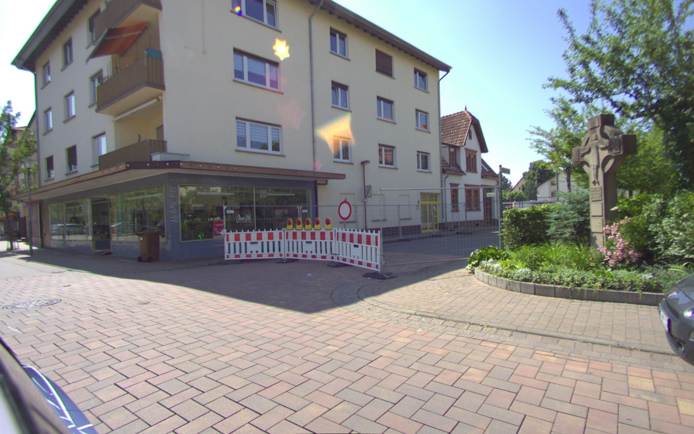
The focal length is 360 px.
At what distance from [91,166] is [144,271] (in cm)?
993

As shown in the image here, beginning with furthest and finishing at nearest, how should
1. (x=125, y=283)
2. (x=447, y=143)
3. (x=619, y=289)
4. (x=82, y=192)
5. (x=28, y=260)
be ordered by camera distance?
1. (x=447, y=143)
2. (x=82, y=192)
3. (x=28, y=260)
4. (x=125, y=283)
5. (x=619, y=289)

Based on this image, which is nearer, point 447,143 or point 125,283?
point 125,283

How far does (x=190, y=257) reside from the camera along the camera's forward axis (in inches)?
530

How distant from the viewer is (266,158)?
16.1 m

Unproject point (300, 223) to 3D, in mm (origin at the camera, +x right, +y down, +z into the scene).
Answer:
(-1670, 305, 14722)

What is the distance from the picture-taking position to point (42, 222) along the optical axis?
27.4 m

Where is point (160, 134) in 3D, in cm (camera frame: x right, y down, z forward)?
(-805, -350, 1603)

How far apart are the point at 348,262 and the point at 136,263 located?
25.8ft

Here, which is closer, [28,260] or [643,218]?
[643,218]

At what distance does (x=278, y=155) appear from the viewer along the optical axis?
1666 centimetres

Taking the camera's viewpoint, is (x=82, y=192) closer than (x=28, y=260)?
No

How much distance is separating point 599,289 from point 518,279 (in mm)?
1159

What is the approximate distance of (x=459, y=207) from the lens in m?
28.8

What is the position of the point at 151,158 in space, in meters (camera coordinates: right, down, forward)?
(-6.68, -1.96, 12.70)

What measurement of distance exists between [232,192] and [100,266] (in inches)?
230

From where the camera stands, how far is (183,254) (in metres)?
13.3

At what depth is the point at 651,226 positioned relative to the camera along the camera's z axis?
20.1 ft

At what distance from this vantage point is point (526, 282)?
608 cm

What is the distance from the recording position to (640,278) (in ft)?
17.7

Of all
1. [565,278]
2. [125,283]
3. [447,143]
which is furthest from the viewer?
[447,143]

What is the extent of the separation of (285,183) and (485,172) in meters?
22.7

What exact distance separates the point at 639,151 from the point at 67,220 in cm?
2572
